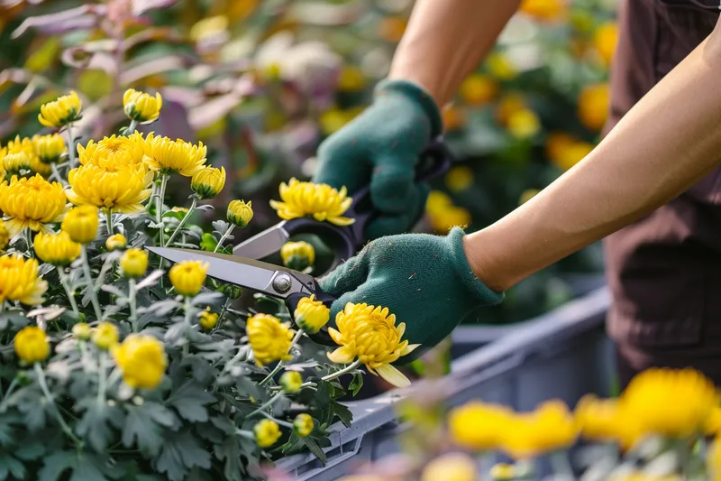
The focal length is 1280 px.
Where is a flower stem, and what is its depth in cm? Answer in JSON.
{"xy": [54, 406], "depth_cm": 100.1}
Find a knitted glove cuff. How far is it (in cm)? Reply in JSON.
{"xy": [469, 272], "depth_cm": 119.1}
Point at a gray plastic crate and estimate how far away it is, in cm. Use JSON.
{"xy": [488, 376], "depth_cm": 164.3}
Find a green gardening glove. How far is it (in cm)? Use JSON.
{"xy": [413, 283], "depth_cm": 119.7}
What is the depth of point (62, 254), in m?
1.02
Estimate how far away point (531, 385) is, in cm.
179.1
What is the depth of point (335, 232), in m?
1.32
